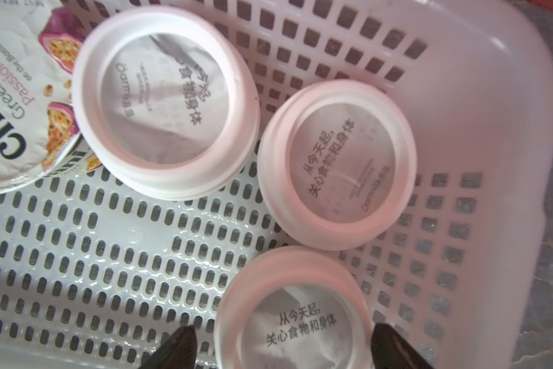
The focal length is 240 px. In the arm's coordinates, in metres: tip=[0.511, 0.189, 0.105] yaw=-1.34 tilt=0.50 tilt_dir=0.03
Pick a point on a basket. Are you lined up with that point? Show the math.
Basket: pixel (516, 127)
Where the gripper would land: (281, 338)
Error right in the picture ≈ 0.088 m
Error up in the picture ≈ 0.080 m
Picture right, in the arm's axes = (cos(yaw), sin(yaw)) = (cos(-1.34), sin(-1.34)) = (0.229, -0.973)
Picture up, in the arm's axes = (-sin(yaw), cos(yaw)) = (0.973, 0.229)
Move = error right * picture right + error up * picture up = 0.088 * (0.229, -0.973) + 0.080 * (0.973, 0.229) = (0.098, -0.067) m
Target = tip + move = (0.511, 0.189) + (0.098, -0.067) = (0.609, 0.122) m
Length of the move = sqrt(0.098^2 + (-0.067)^2) = 0.119 m
Lined up (within 0.02 m)? 0.119 >= 0.02, so no
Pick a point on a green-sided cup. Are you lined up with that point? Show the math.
Green-sided cup: pixel (9, 95)
Where the gripper would land: (281, 338)
Error right in the picture ≈ -0.122 m
Error up in the picture ≈ 0.097 m
Picture right, in the arm's axes = (cos(yaw), sin(yaw)) = (cos(-1.34), sin(-1.34)) = (0.229, -0.973)
Picture up, in the arm's axes = (-sin(yaw), cos(yaw)) = (0.973, 0.229)
Move = error right * picture right + error up * picture up = -0.122 * (0.229, -0.973) + 0.097 * (0.973, 0.229) = (0.066, 0.141) m
Target = tip + move = (0.511, 0.189) + (0.066, 0.141) = (0.577, 0.330) m
Length of the move = sqrt(0.066^2 + 0.141^2) = 0.156 m
Lined up (within 0.02 m)? 0.156 >= 0.02, so no
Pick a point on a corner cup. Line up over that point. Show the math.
Corner cup: pixel (337, 163)
Where the gripper would land: (281, 338)
Error right in the picture ≈ 0.024 m
Error up in the picture ≈ 0.069 m
Picture right, in the arm's axes = (cos(yaw), sin(yaw)) = (cos(-1.34), sin(-1.34)) = (0.229, -0.973)
Picture up, in the arm's axes = (-sin(yaw), cos(yaw)) = (0.973, 0.229)
Move = error right * picture right + error up * picture up = 0.024 * (0.229, -0.973) + 0.069 * (0.973, 0.229) = (0.073, -0.008) m
Target = tip + move = (0.511, 0.189) + (0.073, -0.008) = (0.584, 0.181) m
Length of the move = sqrt(0.073^2 + (-0.008)^2) = 0.073 m
Lined up to begin with (within 0.02 m)? 0.073 >= 0.02, so no
